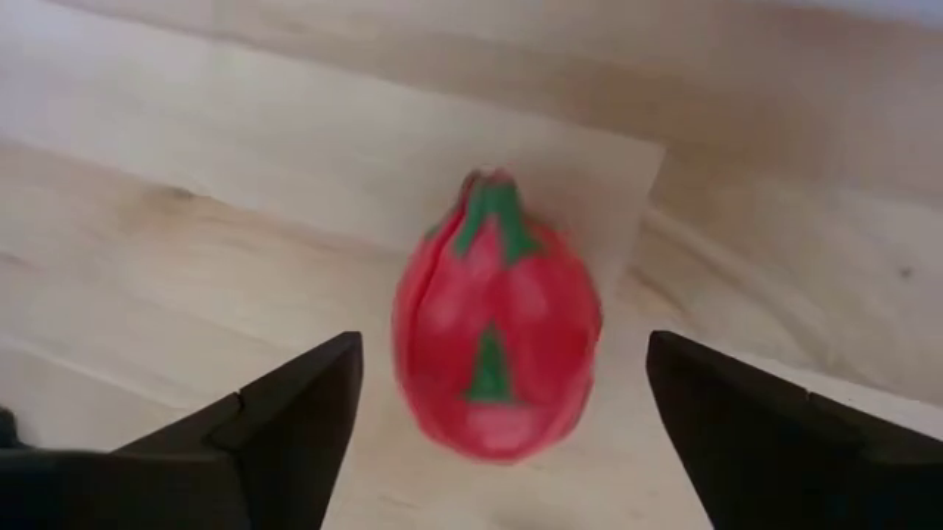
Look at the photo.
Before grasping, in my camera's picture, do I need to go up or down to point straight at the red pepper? up
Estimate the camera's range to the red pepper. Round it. 10 cm
